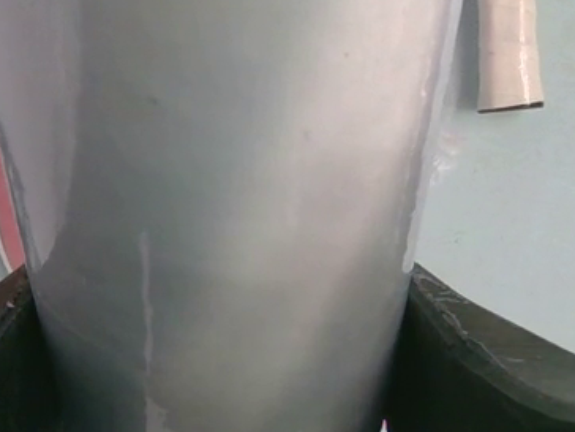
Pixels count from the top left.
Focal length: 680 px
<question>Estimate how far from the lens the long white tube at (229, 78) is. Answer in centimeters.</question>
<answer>About 6.9 cm</answer>
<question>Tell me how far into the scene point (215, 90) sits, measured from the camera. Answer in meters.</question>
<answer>About 0.069 m</answer>
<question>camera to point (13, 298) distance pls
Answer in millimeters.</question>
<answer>About 107 mm</answer>
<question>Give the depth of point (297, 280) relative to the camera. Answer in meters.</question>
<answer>About 0.087 m</answer>
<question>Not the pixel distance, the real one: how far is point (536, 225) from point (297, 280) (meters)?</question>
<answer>About 0.294 m</answer>
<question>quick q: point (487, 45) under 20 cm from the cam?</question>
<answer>No</answer>
